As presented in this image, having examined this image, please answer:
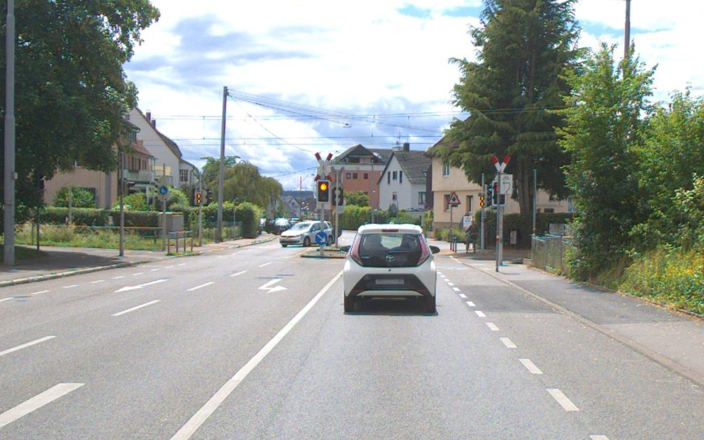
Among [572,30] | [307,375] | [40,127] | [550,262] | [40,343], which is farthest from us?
[572,30]

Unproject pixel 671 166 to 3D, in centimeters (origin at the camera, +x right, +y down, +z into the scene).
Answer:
(683, -109, 2031)

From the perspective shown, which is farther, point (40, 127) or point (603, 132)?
point (40, 127)

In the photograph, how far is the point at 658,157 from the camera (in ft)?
69.4

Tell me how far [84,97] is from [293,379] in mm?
28469

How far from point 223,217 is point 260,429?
7334 centimetres

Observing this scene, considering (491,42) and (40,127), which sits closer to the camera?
(40,127)

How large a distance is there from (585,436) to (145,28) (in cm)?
3381

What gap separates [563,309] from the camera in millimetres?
17193

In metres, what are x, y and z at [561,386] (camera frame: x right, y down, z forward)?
(1.99, 1.51, 9.09)

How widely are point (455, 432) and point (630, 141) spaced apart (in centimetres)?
1778

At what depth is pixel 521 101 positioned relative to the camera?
2045 inches

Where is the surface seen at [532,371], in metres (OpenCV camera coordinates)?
(1.91, 1.53, 10.14)

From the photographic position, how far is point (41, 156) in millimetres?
32944

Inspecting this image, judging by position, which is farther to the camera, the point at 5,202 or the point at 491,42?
the point at 491,42

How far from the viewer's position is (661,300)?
1721 centimetres

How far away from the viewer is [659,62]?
24.5 metres

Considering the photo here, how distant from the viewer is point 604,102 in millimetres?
23535

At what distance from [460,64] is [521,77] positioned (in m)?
5.23

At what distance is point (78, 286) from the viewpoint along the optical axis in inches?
922

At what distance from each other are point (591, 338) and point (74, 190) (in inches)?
2691

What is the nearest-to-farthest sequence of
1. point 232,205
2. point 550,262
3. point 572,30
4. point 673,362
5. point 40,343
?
point 673,362 < point 40,343 < point 550,262 < point 572,30 < point 232,205

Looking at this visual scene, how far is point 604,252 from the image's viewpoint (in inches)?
945
